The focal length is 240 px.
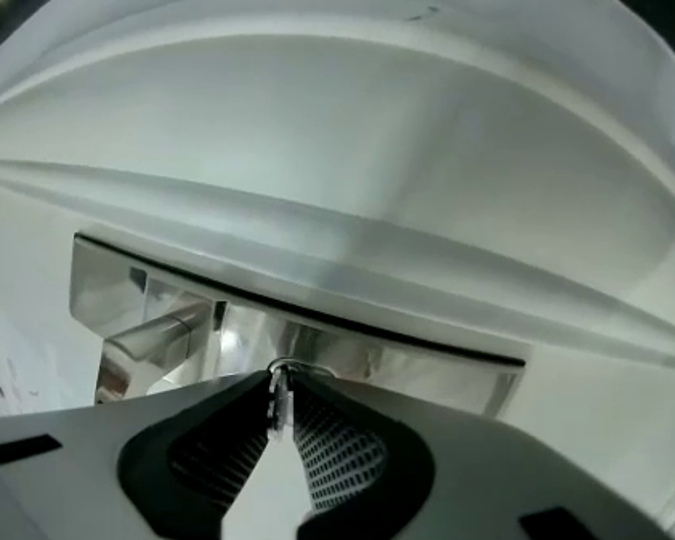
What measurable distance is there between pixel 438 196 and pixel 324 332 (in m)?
0.081

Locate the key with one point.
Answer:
(276,383)

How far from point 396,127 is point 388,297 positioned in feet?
0.207

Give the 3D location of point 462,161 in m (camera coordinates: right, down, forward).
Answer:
(0.045, -0.037, 0.079)

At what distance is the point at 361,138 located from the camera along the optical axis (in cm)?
7.9

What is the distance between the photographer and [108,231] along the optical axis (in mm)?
123

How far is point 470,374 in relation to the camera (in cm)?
12.7

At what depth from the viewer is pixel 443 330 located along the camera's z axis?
0.126 meters

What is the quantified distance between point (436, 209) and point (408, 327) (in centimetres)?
6.4

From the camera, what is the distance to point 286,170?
84 mm

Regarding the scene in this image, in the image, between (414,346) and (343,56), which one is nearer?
(343,56)

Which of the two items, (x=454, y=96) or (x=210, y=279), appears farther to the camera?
(x=210, y=279)

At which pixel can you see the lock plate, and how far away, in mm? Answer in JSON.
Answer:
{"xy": [438, 345], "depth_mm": 128}

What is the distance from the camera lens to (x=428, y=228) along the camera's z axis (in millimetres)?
89

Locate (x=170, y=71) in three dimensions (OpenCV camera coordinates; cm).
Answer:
(-6.8, -8.8, 7.0)

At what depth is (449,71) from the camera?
69 millimetres

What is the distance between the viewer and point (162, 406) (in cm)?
5.8

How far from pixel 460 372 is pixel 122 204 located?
20.2cm

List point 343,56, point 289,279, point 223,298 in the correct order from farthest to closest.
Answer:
point 223,298 > point 289,279 > point 343,56
